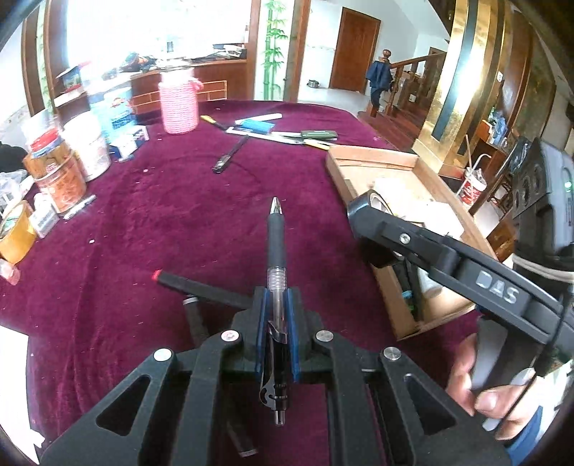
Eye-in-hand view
The camera sees the surface at (184,300) at a depth of 7.1 inches.
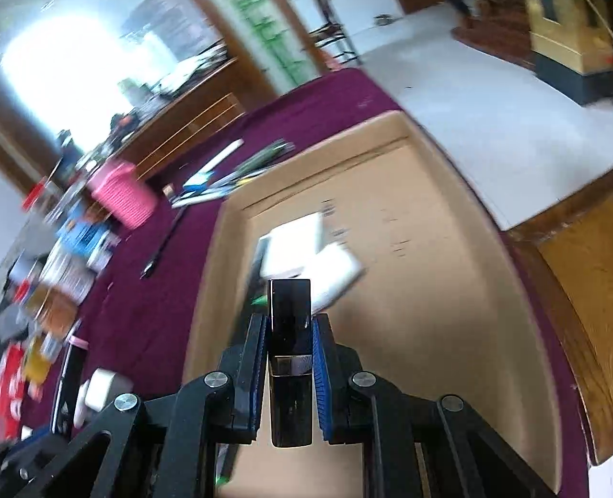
The camera sees the surface at (416,338) at a depth of 6.2 inches.
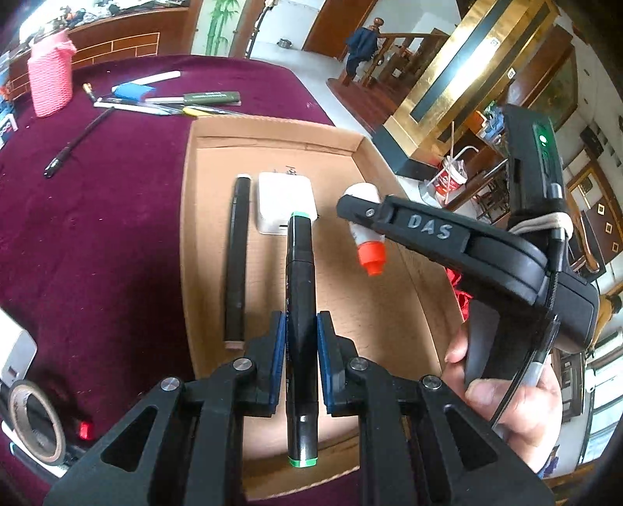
The camera sees the surface at (357,139) at a depth of 10.7 inches.
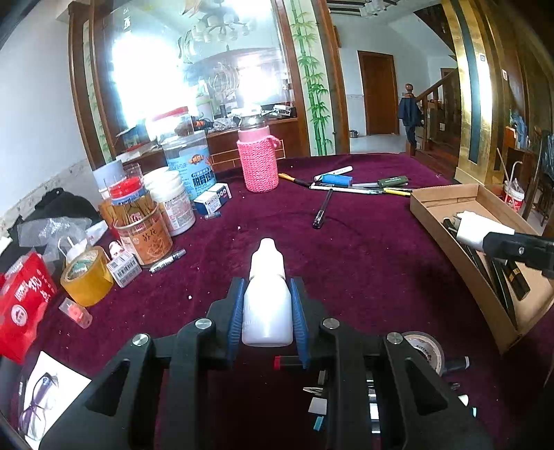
The camera sees the surface at (215,150) at a depth of 43.7 inches.
